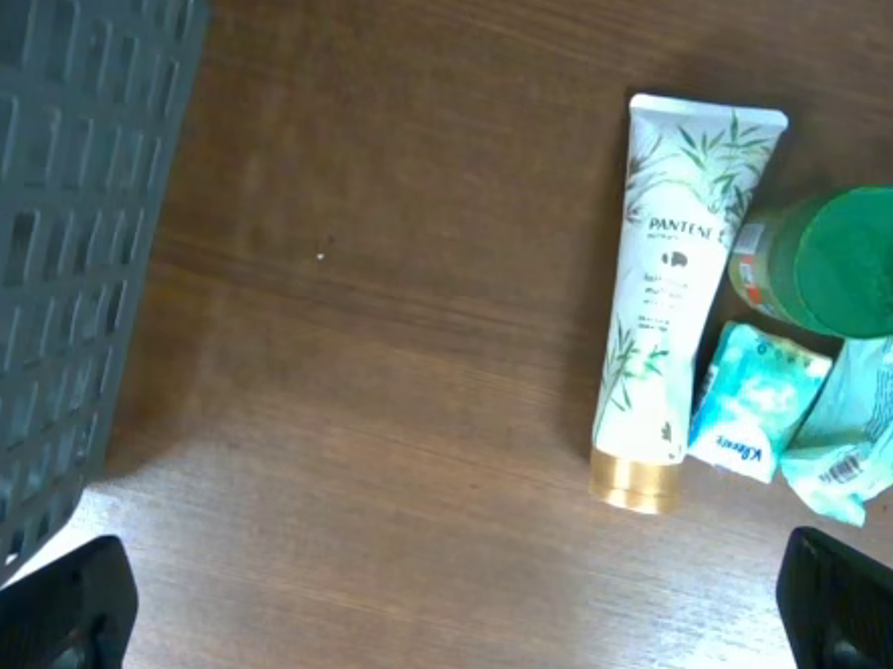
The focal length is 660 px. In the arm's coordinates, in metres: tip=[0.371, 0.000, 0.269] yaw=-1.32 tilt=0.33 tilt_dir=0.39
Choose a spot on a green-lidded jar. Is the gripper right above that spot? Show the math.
Green-lidded jar: pixel (843, 258)
Spot straight below the gripper: (482, 332)
Offset right in the picture ≈ 0.153 m
Offset up in the picture ≈ 0.044 m
Picture right, in the arm's axes = (cos(yaw), sin(yaw)) = (cos(-1.32), sin(-1.32)) = (0.248, -0.969)
Picture up, in the arm's axes = (-sin(yaw), cos(yaw)) = (0.969, 0.248)
Move = offset right × picture right + offset up × picture up = 0.153 × (0.248, -0.969) + 0.044 × (0.969, 0.248) = (0.081, -0.137) m
New position = tip + move = (0.371, 0.000) + (0.081, -0.137) = (0.452, -0.137) m
Distance to move = √(0.081² + (-0.137)²) = 0.159 m
Lined up (within 0.02 m)? 0.159 ≥ 0.02, so no
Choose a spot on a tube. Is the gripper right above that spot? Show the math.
Tube: pixel (704, 144)
Spot straight below the gripper: (482, 332)
Offset right in the picture ≈ 0.110 m
Offset up in the picture ≈ 0.100 m
Picture right, in the arm's axes = (cos(yaw), sin(yaw)) = (cos(-1.32), sin(-1.32)) = (0.248, -0.969)
Picture up, in the arm's axes = (-sin(yaw), cos(yaw)) = (0.969, 0.248)
Move = offset right × picture right + offset up × picture up = 0.110 × (0.248, -0.969) + 0.100 × (0.969, 0.248) = (0.124, -0.082) m
New position = tip + move = (0.371, 0.000) + (0.124, -0.082) = (0.495, -0.082) m
Distance to move = √(0.124² + (-0.082)²) = 0.149 m
Lined up (within 0.02 m)? 0.149 ≥ 0.02, so no
